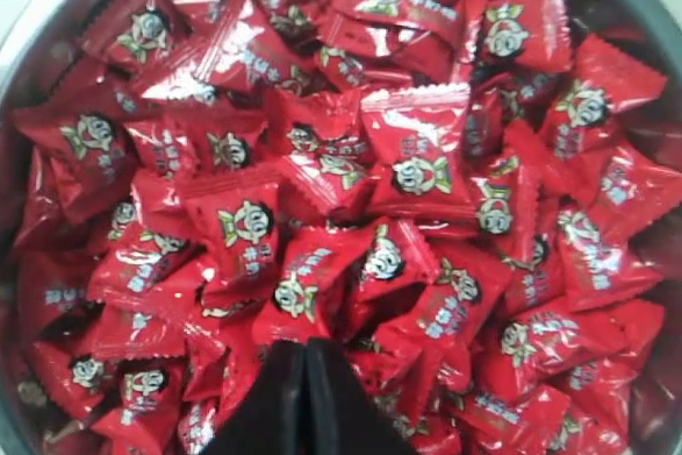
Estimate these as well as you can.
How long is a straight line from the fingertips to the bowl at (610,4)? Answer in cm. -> ~13.5 cm
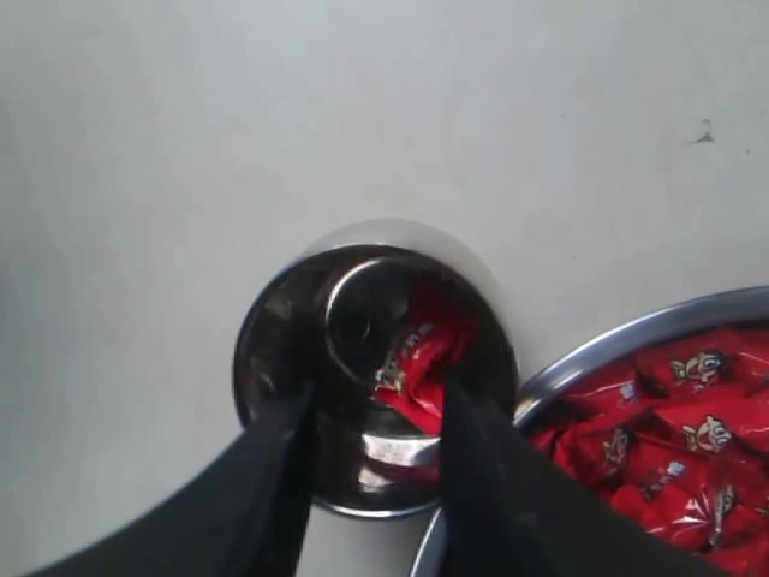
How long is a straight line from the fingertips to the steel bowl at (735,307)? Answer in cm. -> ~11.3 cm
